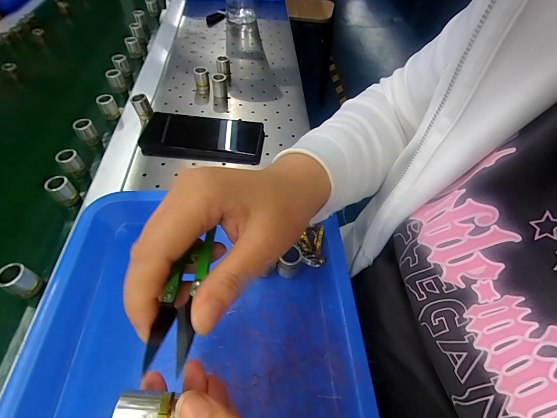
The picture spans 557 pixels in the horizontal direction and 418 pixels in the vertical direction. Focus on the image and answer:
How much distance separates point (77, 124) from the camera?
40.6cm

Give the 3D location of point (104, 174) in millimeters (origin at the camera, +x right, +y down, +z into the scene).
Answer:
(-220, -44, 382)

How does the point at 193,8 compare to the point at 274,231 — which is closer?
the point at 274,231

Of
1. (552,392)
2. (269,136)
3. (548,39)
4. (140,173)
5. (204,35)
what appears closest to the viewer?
(552,392)

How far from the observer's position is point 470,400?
0.170 m

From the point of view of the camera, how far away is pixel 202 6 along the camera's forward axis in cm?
76.4

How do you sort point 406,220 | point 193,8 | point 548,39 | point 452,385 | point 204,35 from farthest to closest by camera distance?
point 193,8, point 204,35, point 406,220, point 452,385, point 548,39

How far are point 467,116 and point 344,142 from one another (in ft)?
0.272

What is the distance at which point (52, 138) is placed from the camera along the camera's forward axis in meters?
0.448

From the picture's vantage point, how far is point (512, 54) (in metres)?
0.168

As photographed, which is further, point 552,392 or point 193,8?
point 193,8

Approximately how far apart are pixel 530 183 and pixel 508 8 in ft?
0.313

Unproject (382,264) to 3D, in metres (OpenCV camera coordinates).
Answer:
(0.098, 0.053, 0.285)

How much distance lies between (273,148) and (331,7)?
144.7 cm

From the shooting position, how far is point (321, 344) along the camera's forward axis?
0.814 ft

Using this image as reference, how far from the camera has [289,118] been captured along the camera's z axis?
469 mm

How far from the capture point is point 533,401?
140mm

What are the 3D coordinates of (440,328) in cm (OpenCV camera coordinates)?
(10.0, 7.4, 18.6)

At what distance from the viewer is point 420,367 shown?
22.3cm

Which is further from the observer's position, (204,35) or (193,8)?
(193,8)

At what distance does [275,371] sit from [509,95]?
0.807ft

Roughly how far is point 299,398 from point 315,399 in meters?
0.013

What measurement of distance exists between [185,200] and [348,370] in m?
0.183
